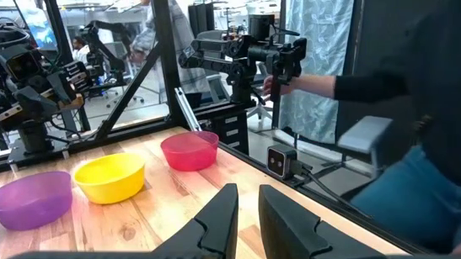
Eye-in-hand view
| the yellow bowl at 114,183 offset from gripper (L/R) (millimeters) | 185 left |
